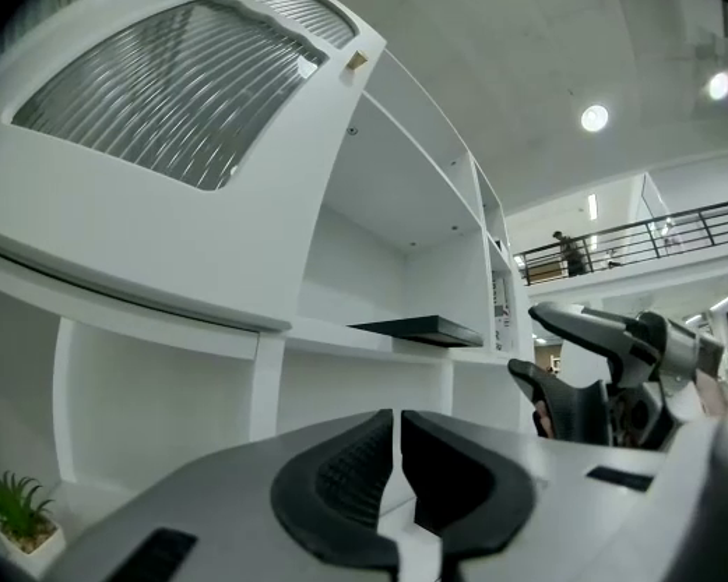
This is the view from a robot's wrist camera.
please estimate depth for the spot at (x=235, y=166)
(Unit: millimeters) I'd say 111 mm.
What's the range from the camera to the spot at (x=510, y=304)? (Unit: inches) Roughly 22.9 in.
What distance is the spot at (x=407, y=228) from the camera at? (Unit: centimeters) 51.7 cm.
